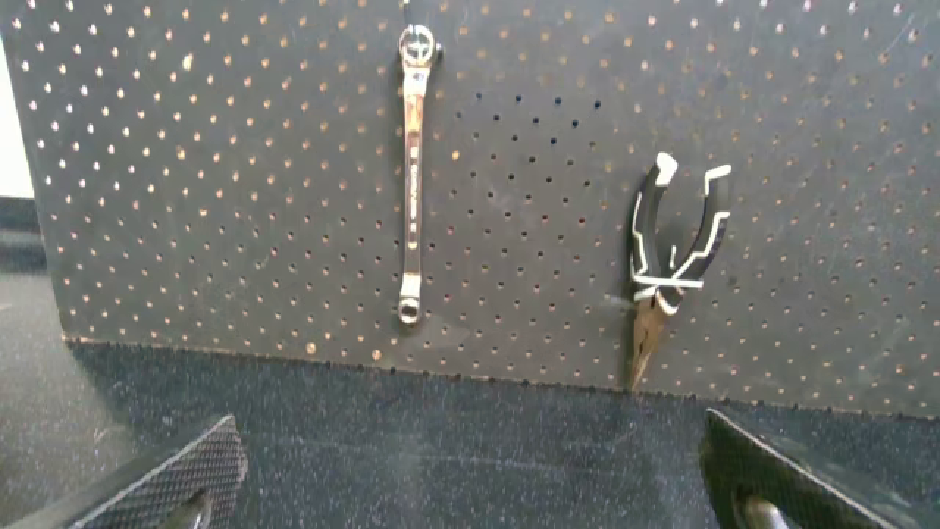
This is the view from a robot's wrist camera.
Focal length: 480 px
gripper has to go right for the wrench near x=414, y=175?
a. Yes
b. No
b
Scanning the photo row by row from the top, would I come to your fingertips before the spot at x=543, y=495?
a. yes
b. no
a
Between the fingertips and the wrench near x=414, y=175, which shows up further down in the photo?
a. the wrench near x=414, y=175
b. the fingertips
b
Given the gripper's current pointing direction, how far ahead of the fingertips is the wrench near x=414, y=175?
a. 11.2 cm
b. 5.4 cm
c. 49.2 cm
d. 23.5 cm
d
